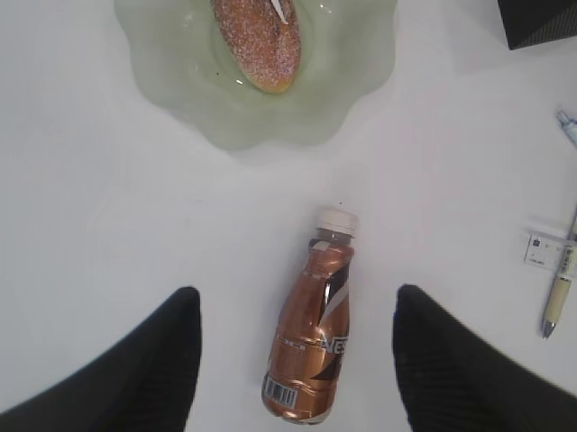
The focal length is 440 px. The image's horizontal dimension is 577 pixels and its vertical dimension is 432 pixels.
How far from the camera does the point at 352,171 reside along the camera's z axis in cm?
39.5

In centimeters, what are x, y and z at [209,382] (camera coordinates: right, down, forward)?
(-6.9, 15.8, 38.8)

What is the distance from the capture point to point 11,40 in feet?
1.285

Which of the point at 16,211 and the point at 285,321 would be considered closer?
the point at 285,321

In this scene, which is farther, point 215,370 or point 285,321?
point 215,370

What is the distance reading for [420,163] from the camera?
0.396 metres

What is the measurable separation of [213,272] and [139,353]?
310mm

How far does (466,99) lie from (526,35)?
0.067 meters

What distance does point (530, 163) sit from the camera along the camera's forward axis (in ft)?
1.303

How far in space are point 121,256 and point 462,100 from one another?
1.089 ft

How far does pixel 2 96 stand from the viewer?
1.280 ft

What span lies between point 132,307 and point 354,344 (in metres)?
0.197

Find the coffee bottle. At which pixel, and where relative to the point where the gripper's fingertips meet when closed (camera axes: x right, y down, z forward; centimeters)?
(311,337), offset (1.5, 7.1, 21.4)

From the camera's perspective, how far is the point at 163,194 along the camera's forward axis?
0.391 meters

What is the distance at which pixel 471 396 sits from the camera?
0.244ft

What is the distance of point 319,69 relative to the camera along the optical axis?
396 mm

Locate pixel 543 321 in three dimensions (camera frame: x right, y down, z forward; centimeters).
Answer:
(22.3, 10.6, 39.3)
